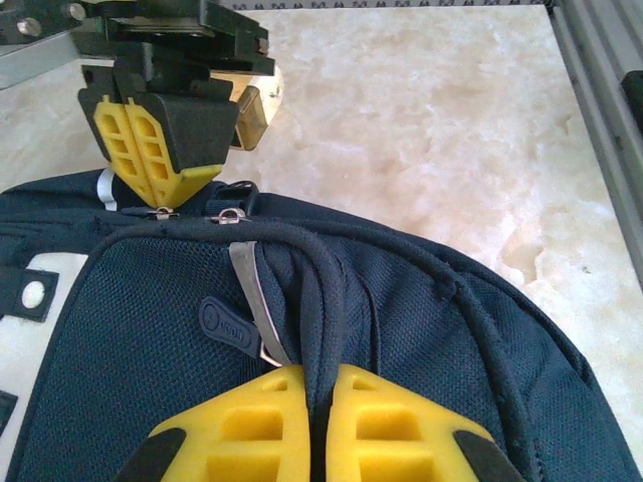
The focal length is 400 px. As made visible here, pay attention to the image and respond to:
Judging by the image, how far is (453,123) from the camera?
1.197 feet

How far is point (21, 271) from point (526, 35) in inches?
20.05

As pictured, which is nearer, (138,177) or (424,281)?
(424,281)

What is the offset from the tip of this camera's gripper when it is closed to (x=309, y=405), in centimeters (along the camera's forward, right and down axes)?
(-2.0, -0.2, -0.4)

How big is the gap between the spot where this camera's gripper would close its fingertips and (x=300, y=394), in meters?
0.02

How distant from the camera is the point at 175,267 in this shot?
134 millimetres

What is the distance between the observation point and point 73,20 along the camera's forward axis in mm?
137

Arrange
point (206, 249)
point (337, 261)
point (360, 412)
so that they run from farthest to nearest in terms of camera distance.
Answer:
point (206, 249) → point (337, 261) → point (360, 412)

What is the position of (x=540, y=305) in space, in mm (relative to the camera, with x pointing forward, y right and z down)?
(263, 151, 41)

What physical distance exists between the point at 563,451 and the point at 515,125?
32.8 cm

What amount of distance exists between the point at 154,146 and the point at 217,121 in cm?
3.5

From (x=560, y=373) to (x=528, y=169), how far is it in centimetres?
26.1

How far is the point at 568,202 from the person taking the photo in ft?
1.00

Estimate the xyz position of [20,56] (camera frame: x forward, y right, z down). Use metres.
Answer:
(0.125, -0.094, -0.060)

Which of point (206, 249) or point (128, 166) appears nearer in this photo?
point (206, 249)

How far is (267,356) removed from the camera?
0.362ft

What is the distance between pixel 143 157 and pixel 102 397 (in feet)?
0.38

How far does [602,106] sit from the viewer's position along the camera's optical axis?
0.36 m

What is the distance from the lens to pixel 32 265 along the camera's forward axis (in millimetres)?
205

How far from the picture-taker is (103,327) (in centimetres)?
14.3

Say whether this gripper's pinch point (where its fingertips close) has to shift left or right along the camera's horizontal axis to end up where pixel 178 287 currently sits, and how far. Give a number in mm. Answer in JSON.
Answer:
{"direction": "left", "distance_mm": 47}

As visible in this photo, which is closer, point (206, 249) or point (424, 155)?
point (206, 249)

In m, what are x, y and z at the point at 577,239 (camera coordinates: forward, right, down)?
(0.288, 0.193, -0.004)

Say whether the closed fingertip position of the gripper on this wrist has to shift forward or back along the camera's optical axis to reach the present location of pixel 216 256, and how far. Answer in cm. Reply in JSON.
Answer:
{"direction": "forward", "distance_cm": 3.2}

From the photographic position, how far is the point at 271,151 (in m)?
0.37

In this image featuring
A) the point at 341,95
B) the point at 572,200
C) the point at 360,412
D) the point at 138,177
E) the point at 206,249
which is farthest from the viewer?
the point at 341,95

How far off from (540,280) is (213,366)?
241mm
